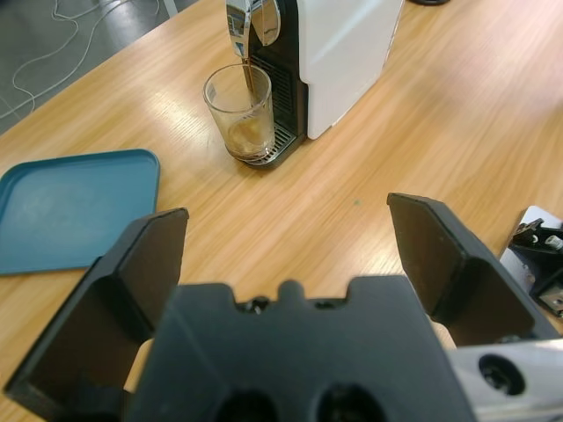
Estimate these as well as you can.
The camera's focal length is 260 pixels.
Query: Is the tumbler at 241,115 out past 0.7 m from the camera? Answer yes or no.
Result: No
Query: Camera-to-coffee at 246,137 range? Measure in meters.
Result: 0.306 m
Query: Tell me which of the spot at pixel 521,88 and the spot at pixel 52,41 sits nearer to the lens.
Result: The spot at pixel 521,88
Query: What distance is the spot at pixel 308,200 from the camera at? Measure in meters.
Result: 0.345 m
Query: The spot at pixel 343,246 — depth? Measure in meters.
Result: 0.318 m
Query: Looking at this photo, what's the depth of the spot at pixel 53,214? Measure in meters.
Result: 0.350 m
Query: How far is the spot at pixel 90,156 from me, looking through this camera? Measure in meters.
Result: 0.376 m
